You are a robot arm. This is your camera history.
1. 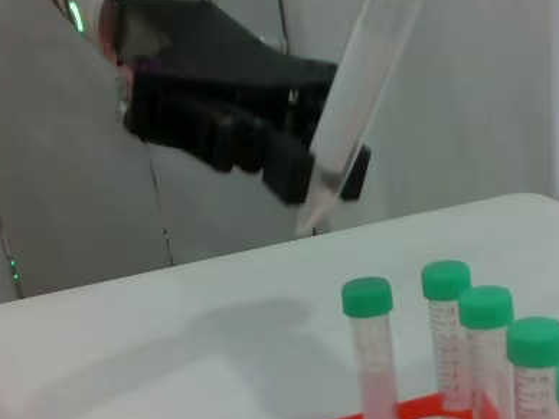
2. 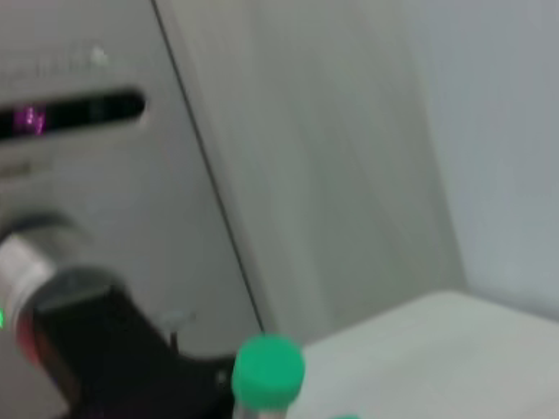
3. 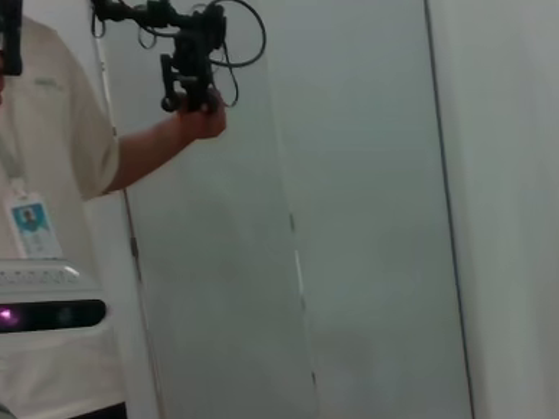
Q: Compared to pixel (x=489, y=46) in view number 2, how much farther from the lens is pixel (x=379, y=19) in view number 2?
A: Behind pixel (x=489, y=46) in view number 2, at a greater camera distance, sits pixel (x=379, y=19) in view number 2, by 0.40 m.
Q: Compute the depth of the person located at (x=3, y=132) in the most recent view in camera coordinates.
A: The estimated depth of the person located at (x=3, y=132) in the most recent view from the camera is 1.21 m.
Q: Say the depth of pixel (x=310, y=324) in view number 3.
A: Pixel (x=310, y=324) in view number 3 has a depth from the camera of 2.11 m.
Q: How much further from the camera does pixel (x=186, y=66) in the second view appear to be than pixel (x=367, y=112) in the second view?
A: The additional distance from the camera to pixel (x=186, y=66) in the second view, beyond pixel (x=367, y=112) in the second view, is 0.80 m.
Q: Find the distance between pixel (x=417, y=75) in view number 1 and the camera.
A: As far as I can tell, pixel (x=417, y=75) in view number 1 is 1.46 m from the camera.
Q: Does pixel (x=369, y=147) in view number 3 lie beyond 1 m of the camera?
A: Yes
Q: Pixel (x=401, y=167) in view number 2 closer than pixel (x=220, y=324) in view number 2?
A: Yes
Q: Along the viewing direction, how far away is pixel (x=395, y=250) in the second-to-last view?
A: The camera's distance to pixel (x=395, y=250) in the second-to-last view comes out to 1.37 m.
